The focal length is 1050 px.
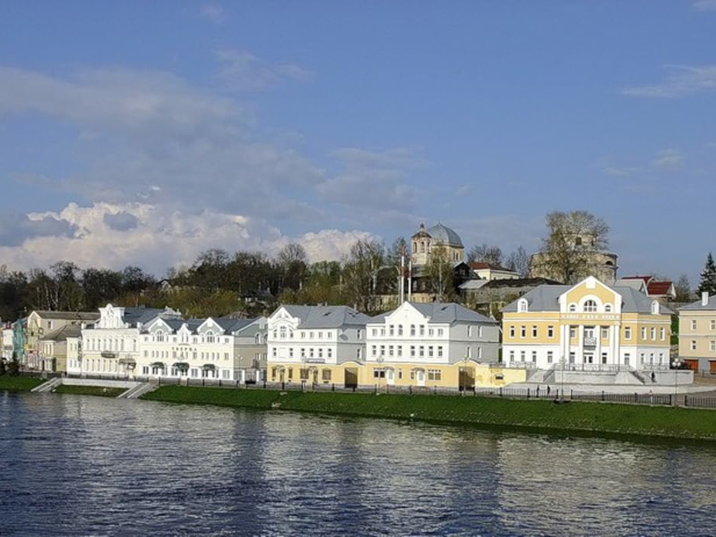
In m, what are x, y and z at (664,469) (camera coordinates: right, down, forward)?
(13.26, 8.73, 45.35)

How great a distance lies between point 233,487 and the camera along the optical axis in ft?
134

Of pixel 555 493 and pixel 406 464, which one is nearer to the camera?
pixel 555 493

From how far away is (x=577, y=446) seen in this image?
5300cm

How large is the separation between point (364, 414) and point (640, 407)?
61.3ft

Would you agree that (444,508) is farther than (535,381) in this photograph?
No

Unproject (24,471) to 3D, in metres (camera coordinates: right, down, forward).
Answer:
(-14.19, 8.63, 44.49)

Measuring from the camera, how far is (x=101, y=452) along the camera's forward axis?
50.2 m

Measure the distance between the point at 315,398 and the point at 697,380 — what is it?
27.6 m

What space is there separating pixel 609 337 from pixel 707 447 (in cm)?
2421

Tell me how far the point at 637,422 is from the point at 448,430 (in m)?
10.6

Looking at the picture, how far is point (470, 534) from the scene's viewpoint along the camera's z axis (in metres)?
33.2

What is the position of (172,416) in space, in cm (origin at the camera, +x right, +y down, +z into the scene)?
(-1226, 975, 6912)

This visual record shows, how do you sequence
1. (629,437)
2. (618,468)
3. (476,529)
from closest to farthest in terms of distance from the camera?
1. (476,529)
2. (618,468)
3. (629,437)

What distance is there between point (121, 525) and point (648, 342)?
51.7m

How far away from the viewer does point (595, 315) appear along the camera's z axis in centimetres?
7669

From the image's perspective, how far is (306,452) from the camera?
5031cm

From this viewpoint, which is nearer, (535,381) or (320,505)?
(320,505)

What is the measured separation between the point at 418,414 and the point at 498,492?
28082mm

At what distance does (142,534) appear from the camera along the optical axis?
3262 centimetres

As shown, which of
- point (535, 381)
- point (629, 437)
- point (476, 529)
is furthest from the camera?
point (535, 381)

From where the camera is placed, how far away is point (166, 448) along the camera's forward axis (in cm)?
5143

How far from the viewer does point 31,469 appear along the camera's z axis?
148 ft
